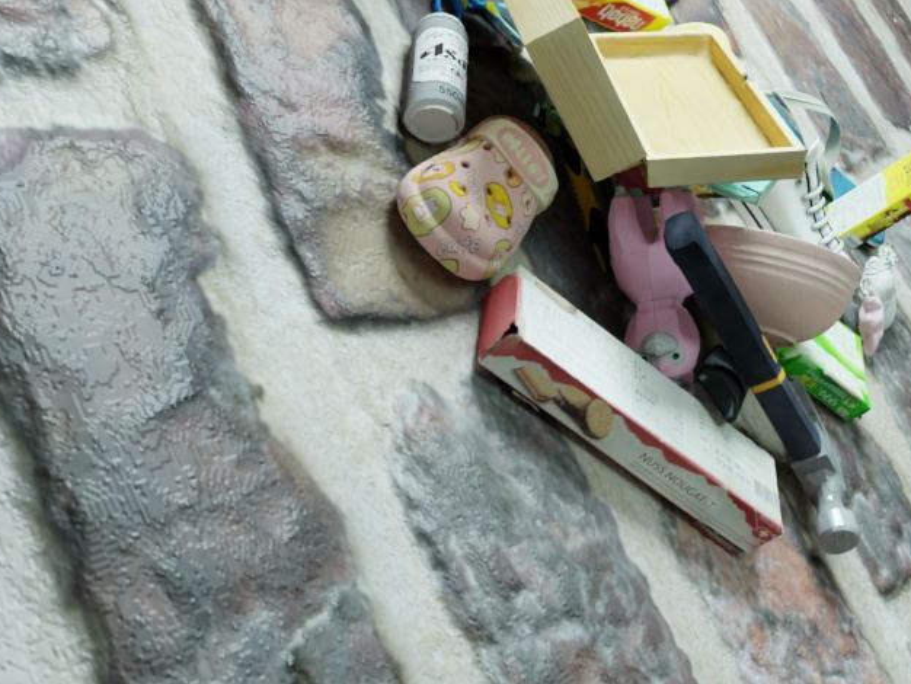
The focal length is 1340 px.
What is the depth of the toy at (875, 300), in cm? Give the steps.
Edges: (875, 248), (875, 354)
Real size across the line of sight ≈ 10.8 cm
Size in the image = 354 − 248 = 106 px
Distance = focal length × real size ÷ size in the image = 1340 × 10.8 ÷ 106 = 136.5 cm
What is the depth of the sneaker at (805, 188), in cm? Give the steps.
Edges: (774, 91), (853, 265)
Real size across the line of sight ≈ 18.9 cm
Size in the image = √((853 − 774)² + (265 − 91)²) = 191 px
Distance = focal length × real size ÷ size in the image = 1340 × 18.9 ÷ 191 = 132.6 cm
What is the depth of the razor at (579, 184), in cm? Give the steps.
Edges: (536, 104), (612, 269)
Real size across the line of sight ≈ 14.3 cm
Size in the image = √((612 − 536)² + (269 − 104)²) = 182 px
Distance = focal length × real size ÷ size in the image = 1340 × 14.3 ÷ 182 = 105.3 cm
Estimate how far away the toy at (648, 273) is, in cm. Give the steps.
Edges: (666, 189), (671, 379)
Real size across the line of sight ≈ 14.9 cm
Size in the image = √((671 − 666)² + (379 − 189)²) = 190 px
Distance = focal length × real size ÷ size in the image = 1340 × 14.9 ÷ 190 = 105.1 cm
